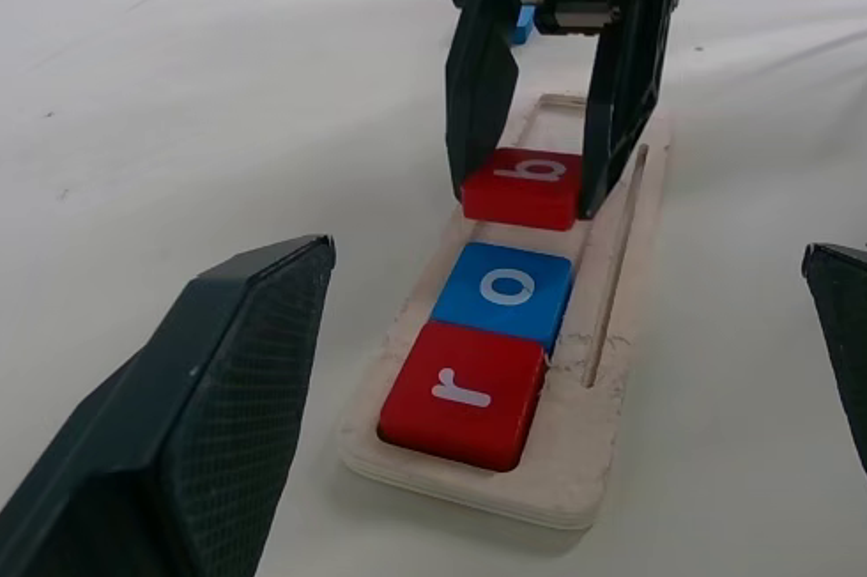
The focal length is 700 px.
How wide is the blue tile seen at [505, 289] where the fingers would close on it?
About 3.2 cm.
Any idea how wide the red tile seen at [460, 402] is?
roughly 3.3 cm
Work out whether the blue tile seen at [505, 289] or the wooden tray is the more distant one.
The blue tile is farther.
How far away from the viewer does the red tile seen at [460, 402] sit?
That's 16.4 cm.
